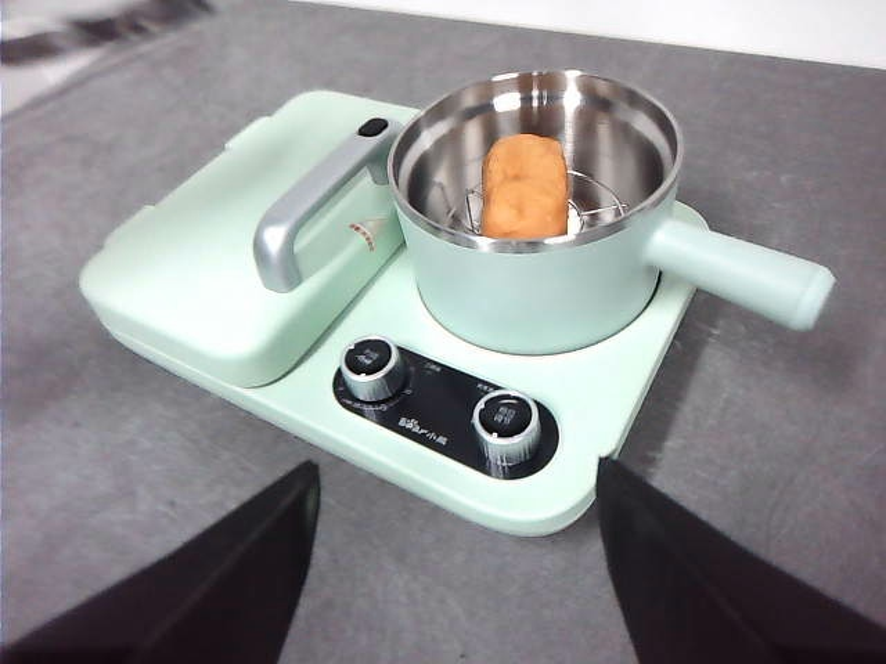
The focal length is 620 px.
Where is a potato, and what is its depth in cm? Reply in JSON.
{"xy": [525, 187], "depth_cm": 32.2}
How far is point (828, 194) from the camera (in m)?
0.489
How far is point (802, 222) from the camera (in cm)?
47.3
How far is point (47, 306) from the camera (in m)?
0.524
